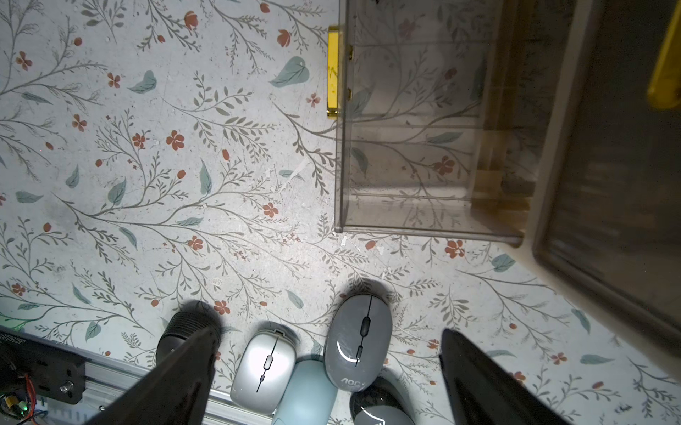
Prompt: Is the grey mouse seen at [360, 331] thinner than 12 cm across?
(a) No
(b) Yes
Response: b

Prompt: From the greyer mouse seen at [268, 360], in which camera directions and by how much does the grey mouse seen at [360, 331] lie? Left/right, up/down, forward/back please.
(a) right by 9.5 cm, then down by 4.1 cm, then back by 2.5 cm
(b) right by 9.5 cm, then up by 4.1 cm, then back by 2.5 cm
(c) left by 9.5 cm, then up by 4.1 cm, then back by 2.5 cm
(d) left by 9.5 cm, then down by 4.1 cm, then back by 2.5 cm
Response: b

